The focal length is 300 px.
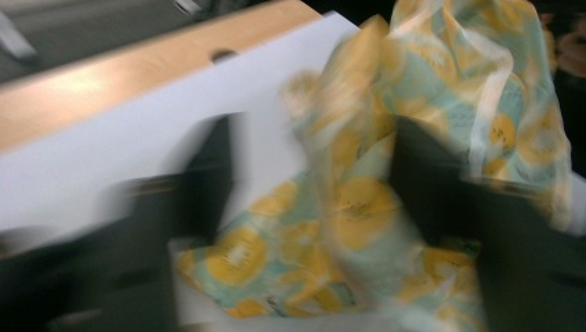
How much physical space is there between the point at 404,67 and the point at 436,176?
0.053 metres

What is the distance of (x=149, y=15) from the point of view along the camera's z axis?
1.483 metres

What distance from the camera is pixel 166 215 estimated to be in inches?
2.76

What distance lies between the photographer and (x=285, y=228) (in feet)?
0.879

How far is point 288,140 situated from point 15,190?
9.80 inches

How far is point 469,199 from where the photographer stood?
0.235ft

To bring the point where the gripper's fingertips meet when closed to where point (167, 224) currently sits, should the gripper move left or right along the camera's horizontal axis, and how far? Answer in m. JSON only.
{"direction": "left", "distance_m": 0.033}

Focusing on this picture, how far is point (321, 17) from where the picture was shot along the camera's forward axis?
56.5cm

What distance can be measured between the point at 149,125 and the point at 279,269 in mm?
202

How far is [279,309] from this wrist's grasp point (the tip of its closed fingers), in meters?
0.170

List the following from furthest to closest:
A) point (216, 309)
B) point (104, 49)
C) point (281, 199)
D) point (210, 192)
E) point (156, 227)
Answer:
1. point (104, 49)
2. point (281, 199)
3. point (216, 309)
4. point (210, 192)
5. point (156, 227)

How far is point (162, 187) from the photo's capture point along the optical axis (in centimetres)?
7.7

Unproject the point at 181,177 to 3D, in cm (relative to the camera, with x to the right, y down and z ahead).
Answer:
(-3.0, 0.3, 7.9)

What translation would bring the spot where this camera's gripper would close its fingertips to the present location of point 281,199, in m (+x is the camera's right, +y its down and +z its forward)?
(-0.016, 0.037, 0.180)

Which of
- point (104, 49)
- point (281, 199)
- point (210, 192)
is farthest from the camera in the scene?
point (104, 49)

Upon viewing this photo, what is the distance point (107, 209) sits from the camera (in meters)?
0.255

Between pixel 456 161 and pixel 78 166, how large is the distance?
1.007 feet

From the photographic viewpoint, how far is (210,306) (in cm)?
22.6

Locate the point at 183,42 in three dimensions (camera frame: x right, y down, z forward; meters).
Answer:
(-0.162, -0.182, 0.438)

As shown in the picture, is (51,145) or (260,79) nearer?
(51,145)

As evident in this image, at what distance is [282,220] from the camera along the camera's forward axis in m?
0.273

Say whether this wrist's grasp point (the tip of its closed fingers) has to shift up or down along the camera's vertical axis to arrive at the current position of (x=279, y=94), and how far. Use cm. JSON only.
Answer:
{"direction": "up", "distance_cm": 8.8}

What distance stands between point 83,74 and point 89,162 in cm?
15.0

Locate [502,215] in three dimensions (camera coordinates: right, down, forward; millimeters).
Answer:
(45, 10, 64)

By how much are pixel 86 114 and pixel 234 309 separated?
0.853ft

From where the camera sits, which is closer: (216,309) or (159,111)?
(216,309)
